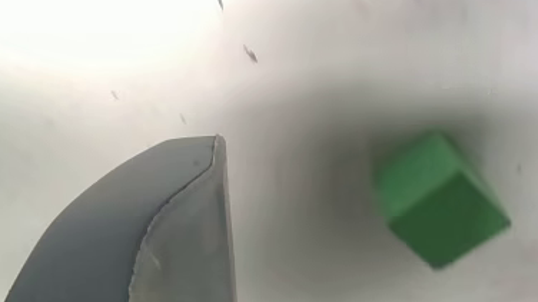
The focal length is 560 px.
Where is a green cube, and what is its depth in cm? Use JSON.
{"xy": [438, 203], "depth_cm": 23.7}
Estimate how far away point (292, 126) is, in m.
0.264
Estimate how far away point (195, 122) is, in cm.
26.6
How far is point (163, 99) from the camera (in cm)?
26.0
